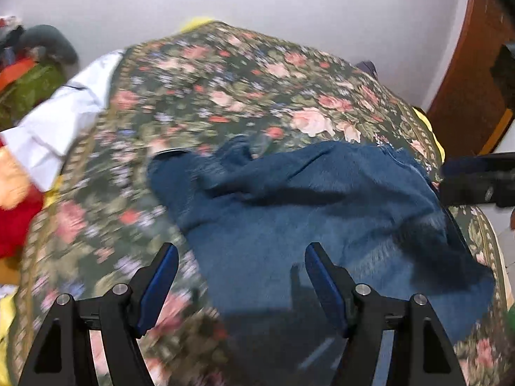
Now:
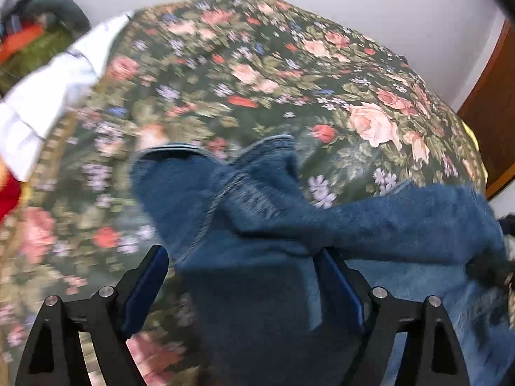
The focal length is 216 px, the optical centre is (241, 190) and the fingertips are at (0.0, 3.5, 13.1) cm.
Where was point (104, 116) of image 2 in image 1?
[116, 136]
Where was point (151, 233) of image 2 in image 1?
[163, 210]
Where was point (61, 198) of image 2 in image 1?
[91, 193]
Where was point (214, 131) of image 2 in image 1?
[201, 140]
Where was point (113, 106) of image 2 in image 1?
[123, 129]
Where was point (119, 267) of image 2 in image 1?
[140, 236]
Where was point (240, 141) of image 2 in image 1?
[219, 145]
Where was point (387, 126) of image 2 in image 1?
[322, 121]
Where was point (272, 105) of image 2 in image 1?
[240, 119]
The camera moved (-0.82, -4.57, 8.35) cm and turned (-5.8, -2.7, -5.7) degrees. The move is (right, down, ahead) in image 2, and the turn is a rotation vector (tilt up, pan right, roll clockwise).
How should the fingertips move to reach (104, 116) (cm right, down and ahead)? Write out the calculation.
Same point in image 1: (116, 136)
Lens distortion: too large to triangulate
Depth ≈ 21.7 cm
Right of the camera ≈ -17.2 cm
Down from the camera ≈ -9.3 cm
Offset = (right, down, depth) - fingertips = (-17.2, -9.3, 21.7) - (0.0, 3.5, 13.1) = (-17.2, -12.8, 8.6) cm
Between the fingers? no
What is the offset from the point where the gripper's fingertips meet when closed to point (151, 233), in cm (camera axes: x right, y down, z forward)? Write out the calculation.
Same point in image 1: (163, 210)
Lens distortion: small
Corrected for the turn = (163, 210) rotated by (5.8, 2.7, 5.7) degrees = (174, 181)
Disparity in y = 181 - 233 = -52 px
Pixels from centre = 181 - 190 = -9 px
Depth = (focal length * move down - pixels from centre * move ahead) / disparity = (216 * (-4.57) - (-9) * 8.35) / (-52) = (-987.12 - (-75.15)) / (-52) = -911.97 / (-52) = 17.5 cm
Right of the camera ≈ -8.0 cm
Down from the camera ≈ 3.8 cm
Offset = (right, down, depth) - fingertips = (-8.0, 3.8, 17.5) - (0.0, 3.5, 13.1) = (-8.0, 0.3, 4.4) cm
Between the fingers? no
